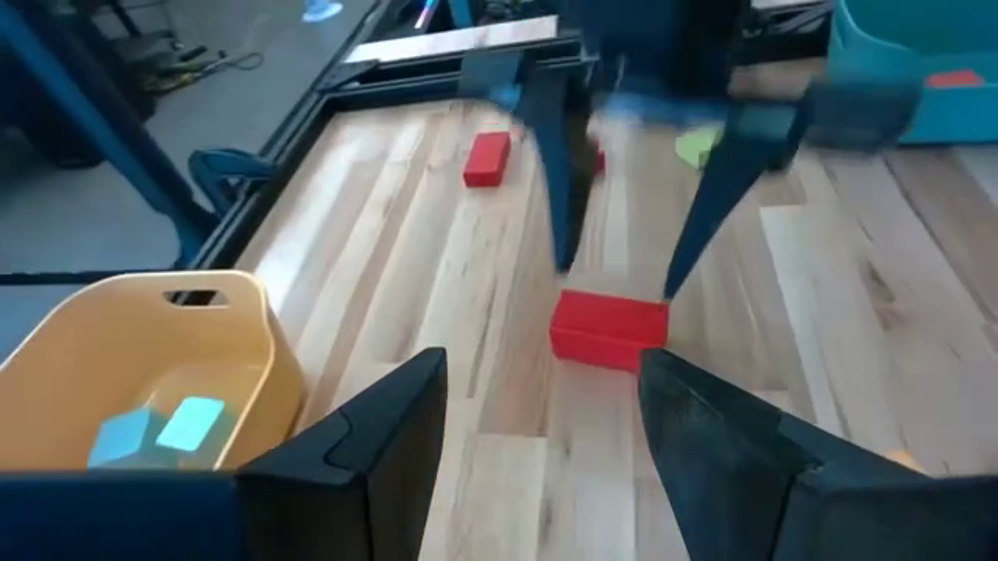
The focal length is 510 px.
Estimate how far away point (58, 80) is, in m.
1.36
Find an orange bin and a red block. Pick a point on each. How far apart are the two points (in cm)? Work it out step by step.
Orange bin: at (127, 351), depth ≈ 31.9 cm
Red block: at (604, 326), depth ≈ 27.0 cm
Gap in the image plane ≈ 29.5 cm
Depth gap = 31.9 - 27.0 = 4.9 cm
Straight-line distance = √(gap in the image plane² + depth gap²) = √(29.5² + 4.9²) = 29.9 cm
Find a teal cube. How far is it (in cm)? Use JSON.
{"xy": [195, 433], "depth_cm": 27.1}
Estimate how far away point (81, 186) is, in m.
2.58
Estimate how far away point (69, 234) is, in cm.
226.9
